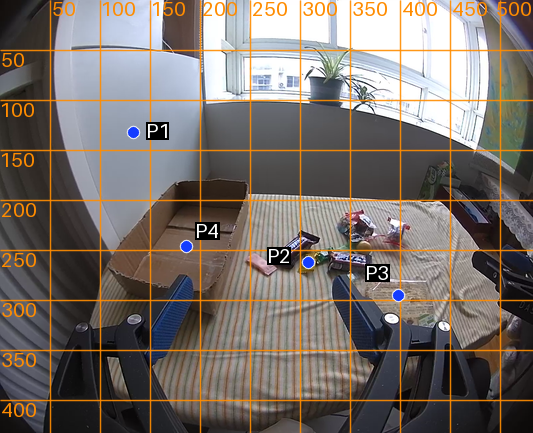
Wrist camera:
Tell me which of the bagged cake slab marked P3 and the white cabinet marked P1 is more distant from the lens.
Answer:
the white cabinet
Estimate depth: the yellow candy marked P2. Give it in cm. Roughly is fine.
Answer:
roughly 31 centimeters
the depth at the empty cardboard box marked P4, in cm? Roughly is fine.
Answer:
roughly 34 centimeters
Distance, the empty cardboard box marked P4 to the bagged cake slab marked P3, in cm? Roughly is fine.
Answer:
roughly 34 centimeters
